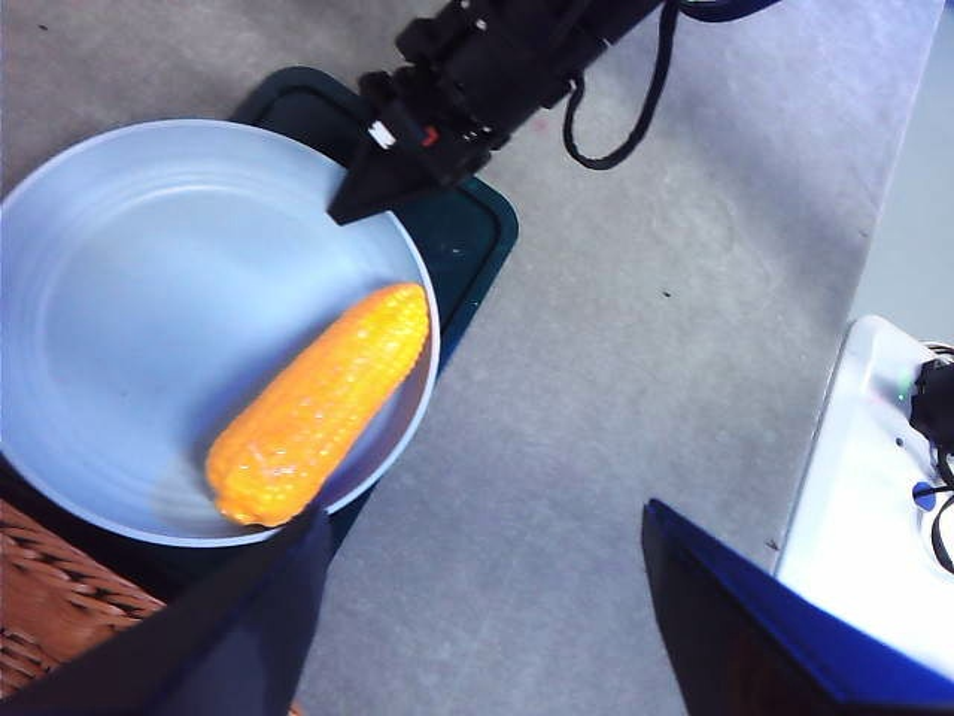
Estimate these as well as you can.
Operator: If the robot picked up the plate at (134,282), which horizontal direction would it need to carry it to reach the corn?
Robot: right
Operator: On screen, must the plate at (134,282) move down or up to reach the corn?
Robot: down
